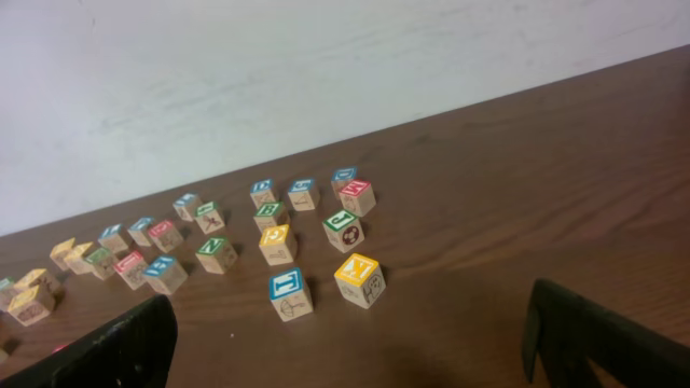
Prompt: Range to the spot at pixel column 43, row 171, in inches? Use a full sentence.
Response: Looking through the camera, the spot at pixel column 43, row 171 is about 25.2 inches away.

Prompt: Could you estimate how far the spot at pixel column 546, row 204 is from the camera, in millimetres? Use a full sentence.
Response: From the viewpoint of this photo, the spot at pixel column 546, row 204 is 351 millimetres away.

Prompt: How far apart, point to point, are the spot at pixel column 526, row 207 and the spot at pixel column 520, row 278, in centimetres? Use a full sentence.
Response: The segment joining the spot at pixel column 526, row 207 and the spot at pixel column 520, row 278 has a length of 9.7 centimetres.

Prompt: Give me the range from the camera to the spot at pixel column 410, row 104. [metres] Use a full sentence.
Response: The spot at pixel column 410, row 104 is at a depth of 0.595 metres.

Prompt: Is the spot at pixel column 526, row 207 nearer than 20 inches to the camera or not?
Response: Yes

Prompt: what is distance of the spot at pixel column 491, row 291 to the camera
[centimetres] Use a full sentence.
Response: The spot at pixel column 491, row 291 is at a depth of 28.5 centimetres.

